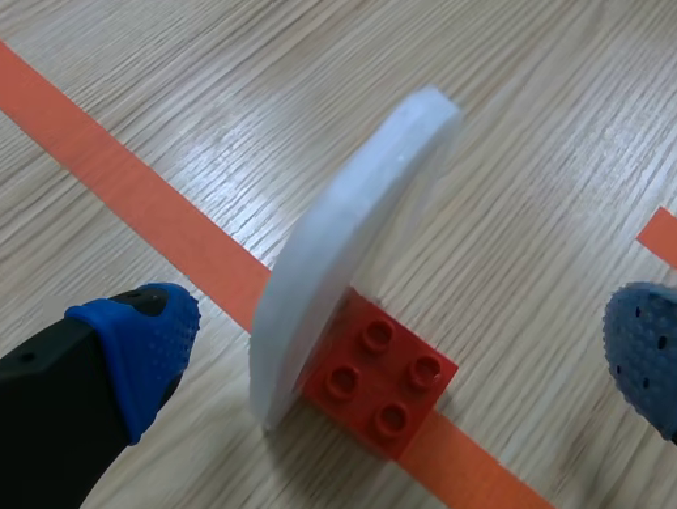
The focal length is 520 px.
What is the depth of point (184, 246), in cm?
17.5
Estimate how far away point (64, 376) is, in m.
0.08
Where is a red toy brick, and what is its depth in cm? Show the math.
Pixel: (383, 377)
Edge pixels: (338, 424), (407, 330)
Span in pixels = √((407 - 338)² + (424 - 330)²) = 117 px
Actual span ≈ 3.2 cm
Depth = focal length × actual span / span in pixels = 520 × 3.2 / 117 = 14.2 cm
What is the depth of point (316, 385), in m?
0.14
